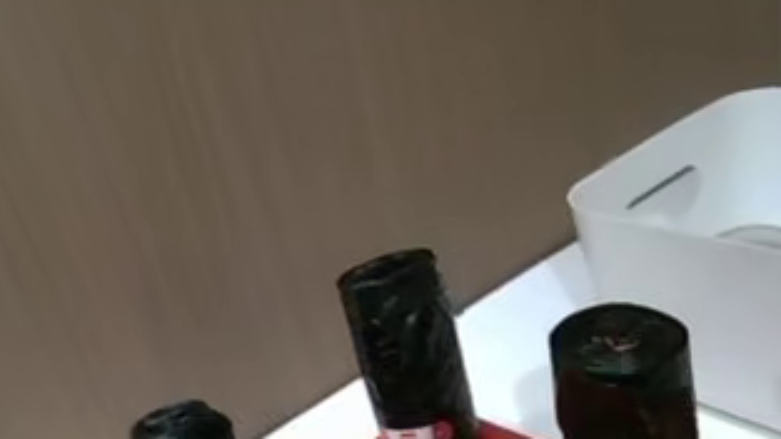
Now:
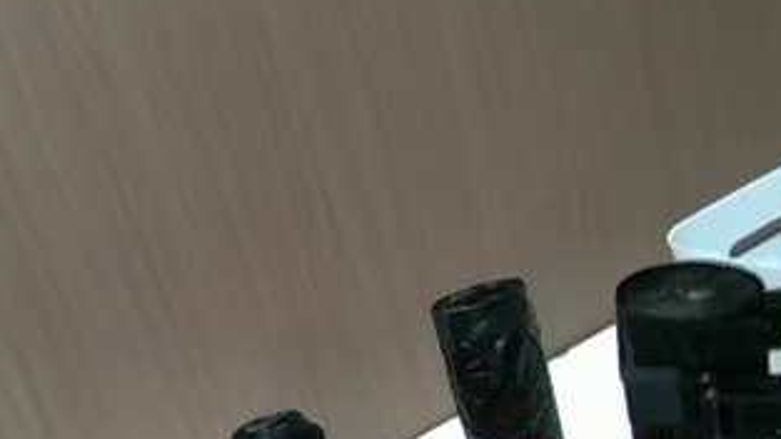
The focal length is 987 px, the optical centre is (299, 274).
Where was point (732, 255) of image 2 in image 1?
[627, 210]
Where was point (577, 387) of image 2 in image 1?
[474, 347]
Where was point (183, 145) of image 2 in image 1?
[62, 105]
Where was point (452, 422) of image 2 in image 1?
[354, 388]
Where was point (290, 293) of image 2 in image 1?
[181, 260]
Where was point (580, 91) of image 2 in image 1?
[474, 44]
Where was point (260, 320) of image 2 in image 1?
[150, 290]
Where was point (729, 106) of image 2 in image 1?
[618, 59]
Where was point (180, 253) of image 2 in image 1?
[62, 222]
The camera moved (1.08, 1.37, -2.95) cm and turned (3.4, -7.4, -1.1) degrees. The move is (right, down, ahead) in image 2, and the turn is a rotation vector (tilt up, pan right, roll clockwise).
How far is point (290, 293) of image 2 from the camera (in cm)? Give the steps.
Match in image 1: (181, 260)
Lens distortion: small
Corrected for the turn = (181, 260) rotated by (-3.4, 7.4, 1.1) degrees = (309, 318)
Disparity in y = 318 - 293 = 25 px
Pixels from centre = 318 - 274 = 44 px
Depth = (focal length * move down - pixels from centre * move ahead) / disparity = (987 * 1.37 - 44 * (-2.95)) / 25 = (1352.19 - (-129.8)) / 25 = 1481.99 / 25 = 59.3 cm
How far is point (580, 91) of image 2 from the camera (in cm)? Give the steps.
Match in image 1: (474, 44)
Lens distortion: small
Corrected for the turn = (474, 44) rotated by (-3.4, 7.4, 1.1) degrees = (610, 103)
Disparity in x = 610 - 580 = 30 px
Pixels from centre = 610 - 299 = 311 px
Depth = (focal length * move right - pixels from centre * move ahead) / disparity = (987 * 1.08 - 311 * (-2.95)) / 30 = (1065.96 - (-917.45)) / 30 = 1983.41 / 30 = 66.1 cm
